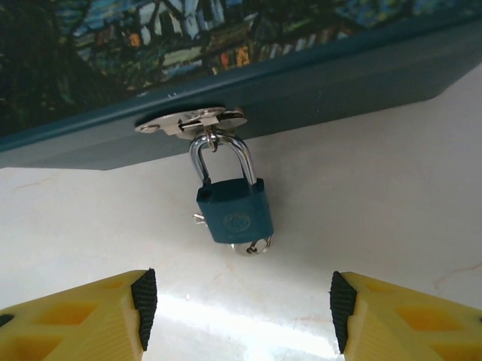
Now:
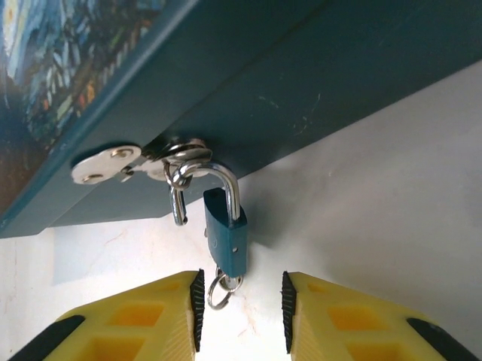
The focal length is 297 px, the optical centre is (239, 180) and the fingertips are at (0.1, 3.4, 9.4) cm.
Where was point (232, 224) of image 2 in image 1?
[252, 190]
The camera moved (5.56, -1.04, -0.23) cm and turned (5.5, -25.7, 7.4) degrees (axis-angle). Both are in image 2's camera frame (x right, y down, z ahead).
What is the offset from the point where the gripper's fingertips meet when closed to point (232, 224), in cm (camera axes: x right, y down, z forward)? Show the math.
Match in image 1: (252, 190)
Lens distortion: small
Without the rotation = (252, 190) rotated by (-5.5, 25.7, -7.4) degrees = (402, 211)
Parallax in x = 402 - 232 = 170 px
Pixels from centre = 402 - 239 = 163 px
Depth = (focal length · move right - pixels from centre · move ahead) / parallax = (297 · 5.56 - 163 · (-0.23)) / 170 = (1651.32 - (-37.49)) / 170 = 1688.81 / 170 = 9.9 cm
Right of the camera = (x - centre x) · depth / focal length = (232 - 239) · 9.9 / 297 = -0.2 cm
Down from the camera = (y - centre y) · depth / focal length = (224 - 180) · 9.9 / 297 = 1.5 cm
Offset = (right, down, depth) - fingertips = (-0.2, 1.5, 9.9) - (0.1, 3.4, 9.4) = (-0.3, -1.9, 0.5) cm
Between the fingers? maybe
